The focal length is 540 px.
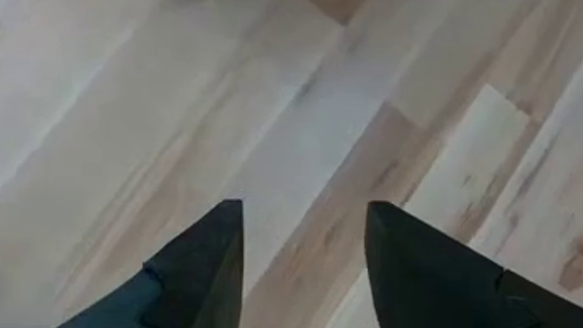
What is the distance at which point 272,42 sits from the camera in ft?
1.000

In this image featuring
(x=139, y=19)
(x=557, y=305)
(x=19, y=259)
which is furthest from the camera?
(x=139, y=19)

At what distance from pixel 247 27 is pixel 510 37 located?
166mm

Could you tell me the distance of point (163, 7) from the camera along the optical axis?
0.961 ft

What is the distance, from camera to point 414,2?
32.6 cm

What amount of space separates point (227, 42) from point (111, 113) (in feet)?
0.247

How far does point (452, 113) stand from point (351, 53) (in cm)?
7.1

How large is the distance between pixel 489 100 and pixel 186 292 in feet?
0.984

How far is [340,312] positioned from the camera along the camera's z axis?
30.1 centimetres

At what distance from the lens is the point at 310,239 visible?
300 millimetres

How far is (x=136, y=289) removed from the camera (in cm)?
6.8

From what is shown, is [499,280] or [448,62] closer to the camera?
[499,280]

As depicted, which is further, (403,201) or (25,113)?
(403,201)

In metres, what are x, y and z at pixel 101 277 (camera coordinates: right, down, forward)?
(-0.098, 0.058, 0.275)

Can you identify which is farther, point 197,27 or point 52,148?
point 197,27

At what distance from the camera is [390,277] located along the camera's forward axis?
93mm

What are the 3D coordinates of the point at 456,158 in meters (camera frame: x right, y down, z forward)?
(0.097, -0.004, 0.323)

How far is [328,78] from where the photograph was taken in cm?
31.0

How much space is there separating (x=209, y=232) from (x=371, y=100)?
0.787 ft

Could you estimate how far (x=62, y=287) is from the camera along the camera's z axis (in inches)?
10.68

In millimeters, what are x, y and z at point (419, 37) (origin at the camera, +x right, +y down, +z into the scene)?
(77, -77, 325)

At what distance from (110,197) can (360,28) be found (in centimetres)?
17.2

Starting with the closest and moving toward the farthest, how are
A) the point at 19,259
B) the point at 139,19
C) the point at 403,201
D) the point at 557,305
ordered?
the point at 557,305 < the point at 19,259 < the point at 139,19 < the point at 403,201
